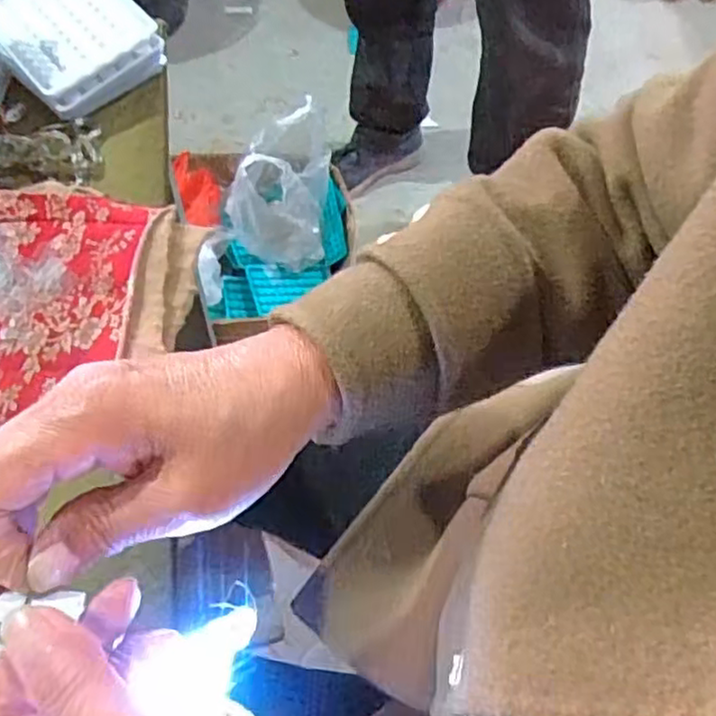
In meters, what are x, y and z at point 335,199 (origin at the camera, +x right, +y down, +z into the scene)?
(-0.034, -0.232, 0.994)

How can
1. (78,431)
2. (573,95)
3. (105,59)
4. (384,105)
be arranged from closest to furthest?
1. (78,431)
2. (105,59)
3. (573,95)
4. (384,105)

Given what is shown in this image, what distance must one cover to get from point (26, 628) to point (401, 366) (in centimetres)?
15.2

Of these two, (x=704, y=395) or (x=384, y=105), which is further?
(x=384, y=105)

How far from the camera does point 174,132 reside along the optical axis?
1.437 m

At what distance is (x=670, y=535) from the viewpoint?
0.185 metres

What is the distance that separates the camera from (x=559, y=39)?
3.039 feet

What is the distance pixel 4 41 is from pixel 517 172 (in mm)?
389

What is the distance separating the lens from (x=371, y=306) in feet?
0.858

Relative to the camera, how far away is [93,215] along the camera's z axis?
1.373 feet

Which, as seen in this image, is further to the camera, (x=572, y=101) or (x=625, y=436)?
(x=572, y=101)

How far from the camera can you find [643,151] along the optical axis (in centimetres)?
28.5

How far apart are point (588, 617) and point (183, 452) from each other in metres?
0.129

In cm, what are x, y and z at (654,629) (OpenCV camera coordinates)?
(7.7, 7.0, 18.5)

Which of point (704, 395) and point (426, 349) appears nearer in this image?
point (704, 395)

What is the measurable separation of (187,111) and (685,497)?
4.737 ft

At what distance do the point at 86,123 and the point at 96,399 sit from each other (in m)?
0.339

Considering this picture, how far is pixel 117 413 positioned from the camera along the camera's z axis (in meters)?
0.217

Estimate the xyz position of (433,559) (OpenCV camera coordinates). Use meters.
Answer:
(0.043, 0.115, 0.402)

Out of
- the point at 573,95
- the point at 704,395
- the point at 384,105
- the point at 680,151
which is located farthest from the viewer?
the point at 384,105

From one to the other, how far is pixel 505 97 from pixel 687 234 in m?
0.895

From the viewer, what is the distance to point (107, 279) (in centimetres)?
40.0

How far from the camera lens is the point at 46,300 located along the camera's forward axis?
0.393 meters
